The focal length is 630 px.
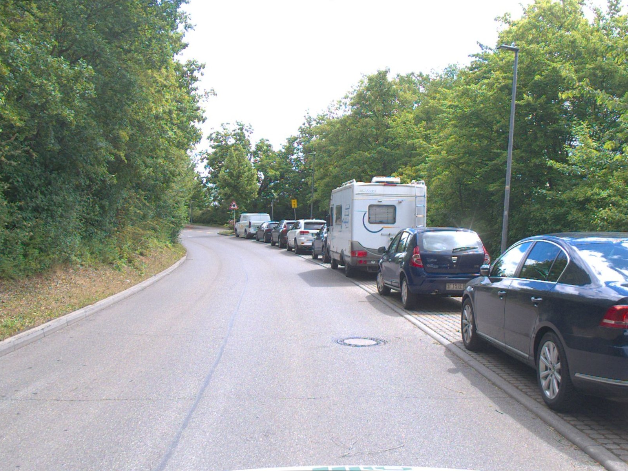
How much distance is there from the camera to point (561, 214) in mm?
17108

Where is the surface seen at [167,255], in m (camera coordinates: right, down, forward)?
(-6.09, 0.79, 26.44)

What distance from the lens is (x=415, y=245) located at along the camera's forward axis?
12127 mm

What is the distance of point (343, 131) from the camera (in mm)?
46962

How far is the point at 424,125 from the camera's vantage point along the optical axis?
39200mm

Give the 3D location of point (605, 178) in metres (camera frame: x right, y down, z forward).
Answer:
(7.20, -1.33, 15.45)

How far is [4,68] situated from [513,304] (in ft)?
26.4

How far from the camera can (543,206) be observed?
18.3 metres

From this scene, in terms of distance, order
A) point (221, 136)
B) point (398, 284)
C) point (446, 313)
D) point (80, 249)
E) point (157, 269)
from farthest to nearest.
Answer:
point (221, 136)
point (157, 269)
point (80, 249)
point (398, 284)
point (446, 313)

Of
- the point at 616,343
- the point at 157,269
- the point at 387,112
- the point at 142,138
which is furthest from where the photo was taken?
the point at 387,112

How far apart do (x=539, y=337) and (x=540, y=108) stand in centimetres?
1389

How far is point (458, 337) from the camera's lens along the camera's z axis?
884 centimetres

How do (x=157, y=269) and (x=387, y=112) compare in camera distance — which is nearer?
(x=157, y=269)

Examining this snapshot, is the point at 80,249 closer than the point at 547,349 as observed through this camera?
No

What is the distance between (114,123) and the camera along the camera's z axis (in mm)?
15454

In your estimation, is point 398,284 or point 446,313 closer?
point 446,313

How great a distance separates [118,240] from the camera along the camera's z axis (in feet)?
63.2

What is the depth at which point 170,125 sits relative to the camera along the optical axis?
18739 mm

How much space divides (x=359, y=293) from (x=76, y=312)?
6996 millimetres

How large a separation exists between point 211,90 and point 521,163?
38.8 feet

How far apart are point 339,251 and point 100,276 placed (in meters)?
8.16

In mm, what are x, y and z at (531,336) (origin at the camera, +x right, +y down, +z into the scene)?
(2065, 921, 5984)

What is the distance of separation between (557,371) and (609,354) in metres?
0.77
